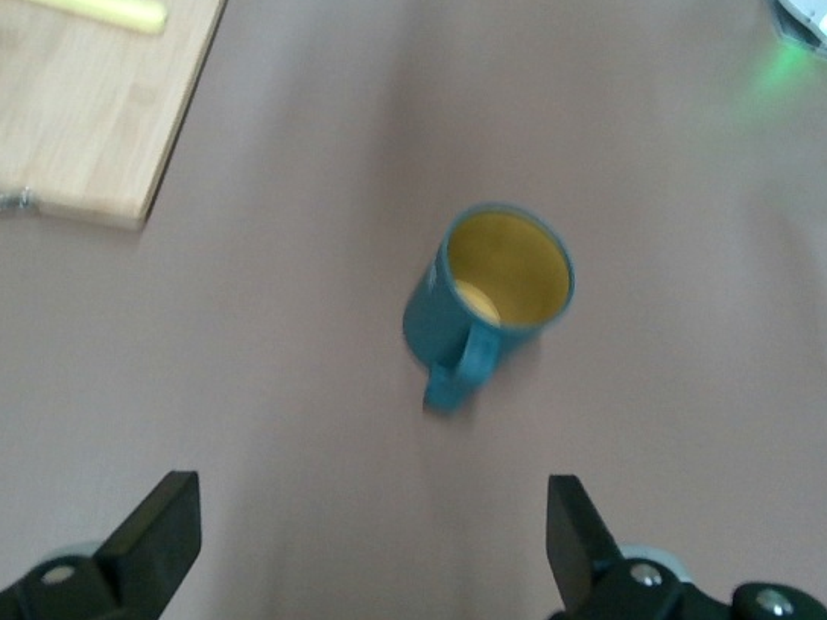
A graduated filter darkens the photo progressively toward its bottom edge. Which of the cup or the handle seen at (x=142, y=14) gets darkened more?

the cup

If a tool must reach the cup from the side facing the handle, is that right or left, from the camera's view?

left

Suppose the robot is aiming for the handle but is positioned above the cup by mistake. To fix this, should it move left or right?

left

